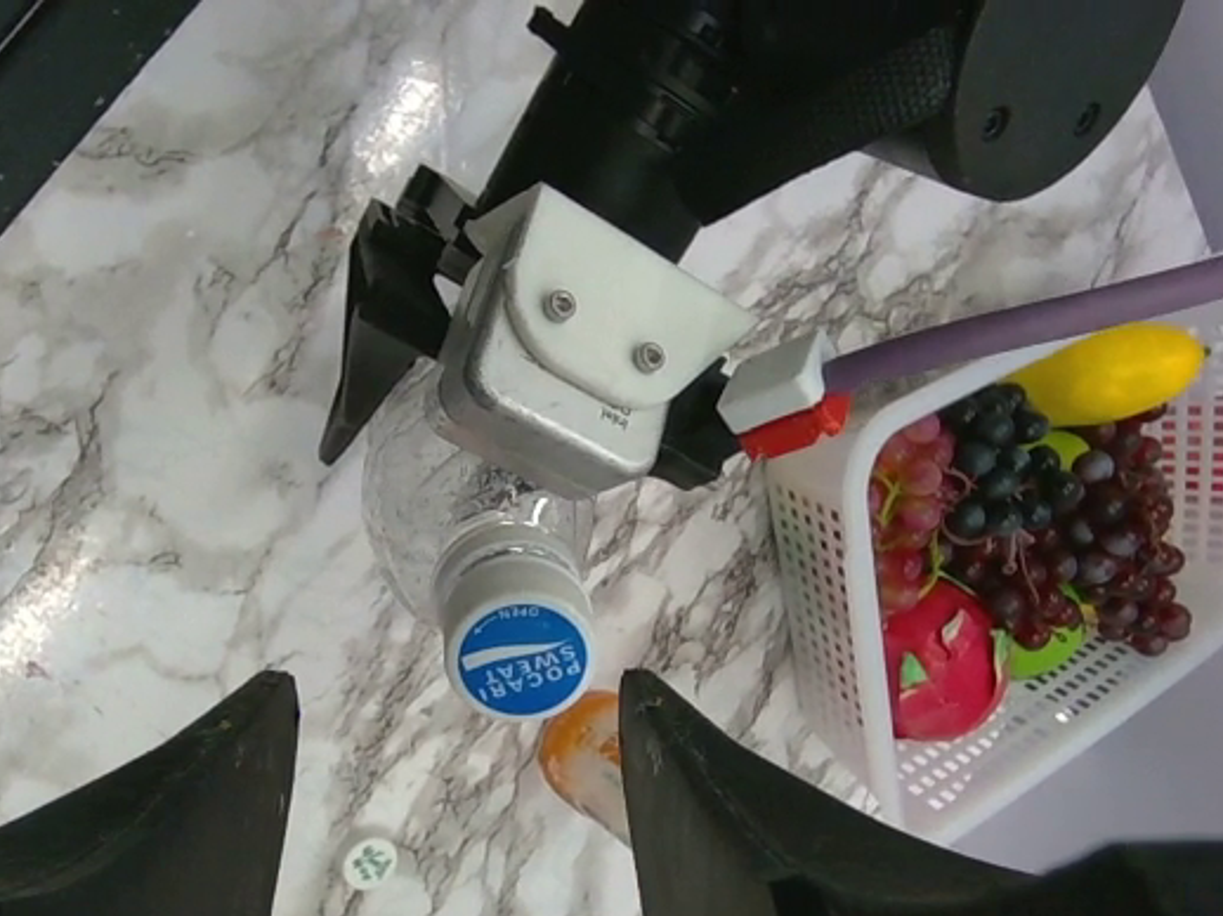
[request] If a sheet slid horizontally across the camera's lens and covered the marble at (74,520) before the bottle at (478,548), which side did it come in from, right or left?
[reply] left
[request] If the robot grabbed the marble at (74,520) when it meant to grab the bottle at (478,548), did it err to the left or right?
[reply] left
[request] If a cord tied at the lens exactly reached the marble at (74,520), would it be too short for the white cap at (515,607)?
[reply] no
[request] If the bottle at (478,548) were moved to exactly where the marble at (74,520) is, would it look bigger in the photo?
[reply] no
